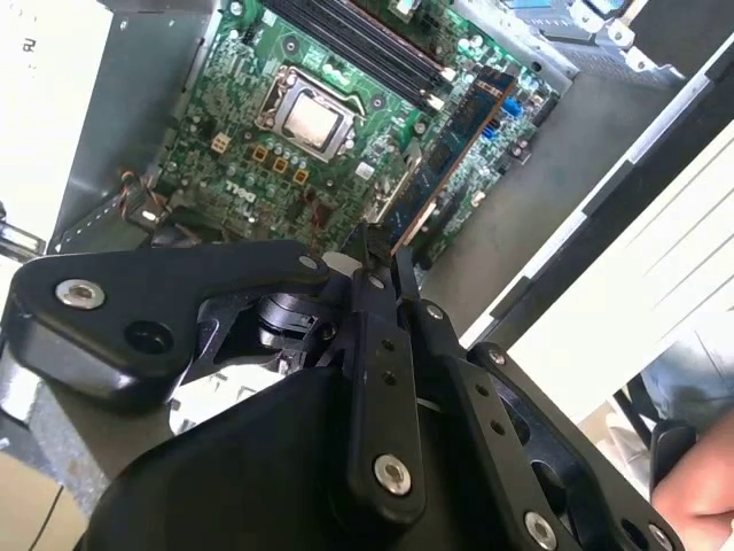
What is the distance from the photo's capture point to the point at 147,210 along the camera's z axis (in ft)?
1.155

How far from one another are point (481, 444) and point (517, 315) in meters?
0.201

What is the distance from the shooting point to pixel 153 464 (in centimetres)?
5.6

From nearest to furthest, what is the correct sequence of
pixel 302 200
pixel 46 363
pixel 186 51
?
1. pixel 46 363
2. pixel 186 51
3. pixel 302 200

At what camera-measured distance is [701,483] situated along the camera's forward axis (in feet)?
2.193

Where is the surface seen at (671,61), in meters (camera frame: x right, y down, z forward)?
(0.142, -0.099, 0.208)

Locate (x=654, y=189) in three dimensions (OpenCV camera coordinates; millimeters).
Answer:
(144, -42, 224)

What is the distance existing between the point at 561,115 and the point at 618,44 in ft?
0.461

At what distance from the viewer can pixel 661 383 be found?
2.634 feet

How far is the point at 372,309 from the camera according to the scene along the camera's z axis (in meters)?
0.112

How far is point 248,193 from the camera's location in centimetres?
38.7

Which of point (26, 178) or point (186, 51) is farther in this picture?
point (186, 51)

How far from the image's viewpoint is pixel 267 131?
361 mm

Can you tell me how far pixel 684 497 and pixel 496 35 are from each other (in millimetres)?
735

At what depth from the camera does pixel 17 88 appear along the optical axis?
210 mm

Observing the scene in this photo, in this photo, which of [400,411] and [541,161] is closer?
[400,411]

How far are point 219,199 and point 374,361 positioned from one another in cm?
34.0

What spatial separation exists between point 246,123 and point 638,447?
3.275 feet

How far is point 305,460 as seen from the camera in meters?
0.067

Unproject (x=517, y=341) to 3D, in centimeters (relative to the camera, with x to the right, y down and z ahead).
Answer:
(9.1, 4.0, 27.2)

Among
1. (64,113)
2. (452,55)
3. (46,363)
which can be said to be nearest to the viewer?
(46,363)

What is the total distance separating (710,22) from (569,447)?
23.0cm

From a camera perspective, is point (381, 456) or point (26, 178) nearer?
point (381, 456)
